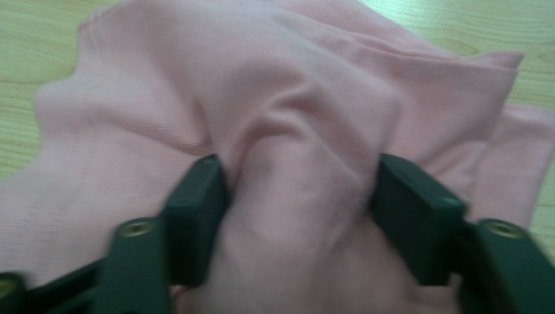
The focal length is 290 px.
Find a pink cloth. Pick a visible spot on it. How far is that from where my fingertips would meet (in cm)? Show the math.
Where the fingertips would meet: pixel (299, 173), depth ≈ 11.2 cm
Pink cloth: pixel (289, 85), depth ≈ 9.6 cm
Ahead = object depth - fingertip depth = 9.6 - 11.2 = -1.6 cm
Right of the fingertips ≈ -0.4 cm
Down from the fingertips ≈ -3.0 cm
Straight-line distance = √(ahead² + right² + down²) = √((-1.6)² + (-0.4)² + (-3.0)²) = 3.4 cm
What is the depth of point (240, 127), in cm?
9.6
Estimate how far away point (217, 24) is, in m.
0.10
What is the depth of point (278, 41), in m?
0.10
